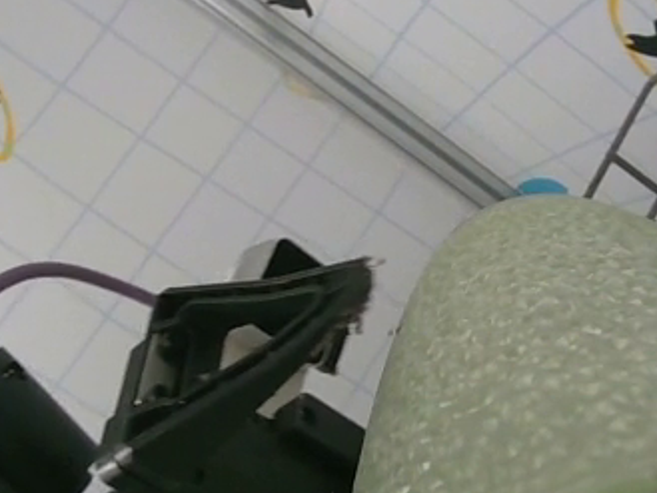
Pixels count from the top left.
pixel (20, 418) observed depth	29 cm
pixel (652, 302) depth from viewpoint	8 cm
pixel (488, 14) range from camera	59 cm
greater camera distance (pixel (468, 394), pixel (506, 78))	Pixel (506, 78)
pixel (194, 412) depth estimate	21 cm
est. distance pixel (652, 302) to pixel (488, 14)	55 cm
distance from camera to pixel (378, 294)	81 cm
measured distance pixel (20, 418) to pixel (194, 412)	12 cm
